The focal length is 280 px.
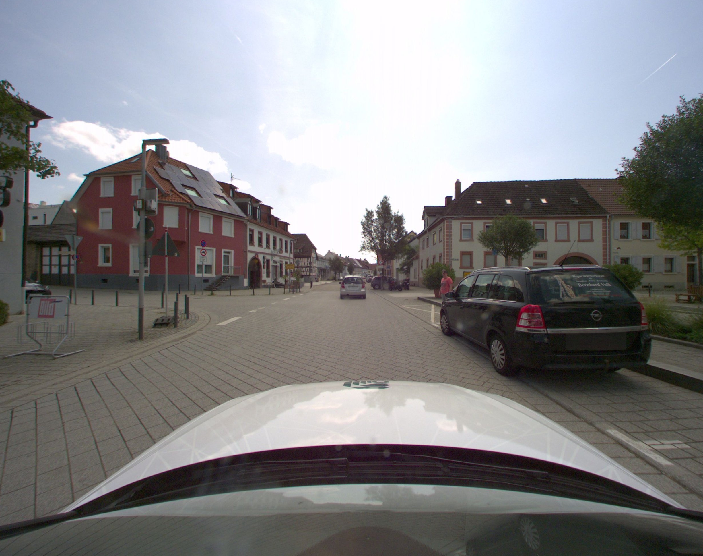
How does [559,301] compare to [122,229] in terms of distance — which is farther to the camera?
[122,229]

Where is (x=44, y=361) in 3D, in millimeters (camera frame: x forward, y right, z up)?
(5213, -5463, -1469)

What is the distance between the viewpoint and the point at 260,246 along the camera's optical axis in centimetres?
3548

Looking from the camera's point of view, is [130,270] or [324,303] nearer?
[324,303]

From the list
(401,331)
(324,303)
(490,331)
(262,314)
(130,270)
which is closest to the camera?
(490,331)

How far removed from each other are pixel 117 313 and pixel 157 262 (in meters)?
15.0

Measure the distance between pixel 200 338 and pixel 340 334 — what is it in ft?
11.9

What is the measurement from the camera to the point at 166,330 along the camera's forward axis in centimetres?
788

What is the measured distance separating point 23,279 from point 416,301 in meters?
16.3

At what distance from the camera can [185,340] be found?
7035 millimetres

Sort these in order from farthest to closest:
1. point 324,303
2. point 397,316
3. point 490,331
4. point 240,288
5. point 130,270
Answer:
point 240,288
point 130,270
point 324,303
point 397,316
point 490,331

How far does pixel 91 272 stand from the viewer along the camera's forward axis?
85.7 feet

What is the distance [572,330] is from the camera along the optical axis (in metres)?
3.35

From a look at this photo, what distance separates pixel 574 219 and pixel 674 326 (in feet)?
81.8

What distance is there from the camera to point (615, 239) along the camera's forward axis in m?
24.5

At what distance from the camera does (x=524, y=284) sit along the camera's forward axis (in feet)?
12.0

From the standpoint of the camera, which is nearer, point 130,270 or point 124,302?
point 124,302

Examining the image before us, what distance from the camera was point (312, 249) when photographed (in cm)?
7170

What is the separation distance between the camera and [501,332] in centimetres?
397

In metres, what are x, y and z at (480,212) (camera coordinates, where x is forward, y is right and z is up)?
(26.49, 12.55, 6.26)

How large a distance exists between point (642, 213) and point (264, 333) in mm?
8827

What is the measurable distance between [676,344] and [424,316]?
5.87 metres

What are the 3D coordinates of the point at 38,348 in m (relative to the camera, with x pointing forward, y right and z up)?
(6.13, -6.55, -1.46)
